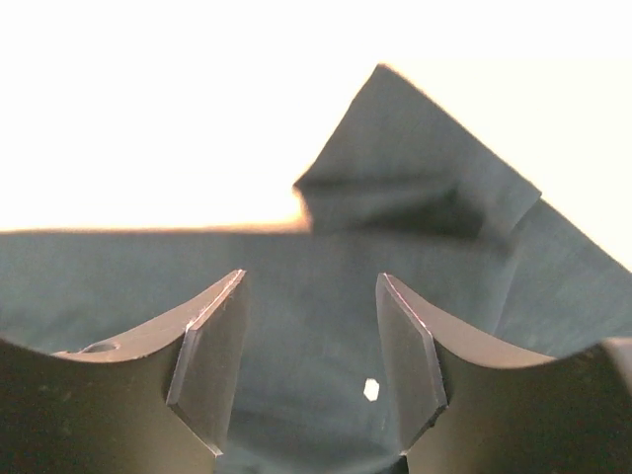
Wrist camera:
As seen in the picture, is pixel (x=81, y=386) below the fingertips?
yes
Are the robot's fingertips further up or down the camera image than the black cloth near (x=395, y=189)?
down
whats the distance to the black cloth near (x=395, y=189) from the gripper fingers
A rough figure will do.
3 inches
